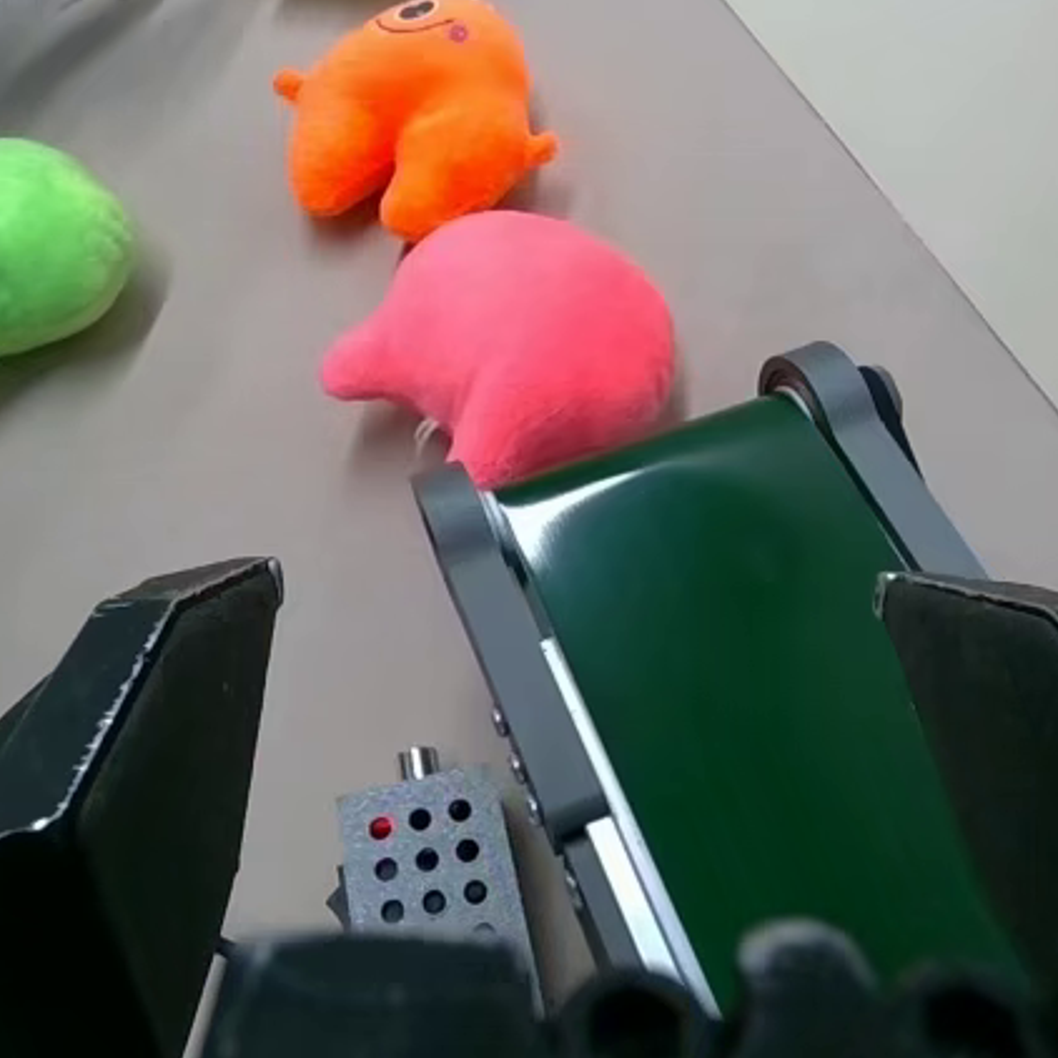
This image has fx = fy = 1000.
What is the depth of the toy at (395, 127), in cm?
37.1
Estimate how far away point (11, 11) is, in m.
0.453
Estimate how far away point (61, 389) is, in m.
0.341
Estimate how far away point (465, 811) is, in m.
0.240
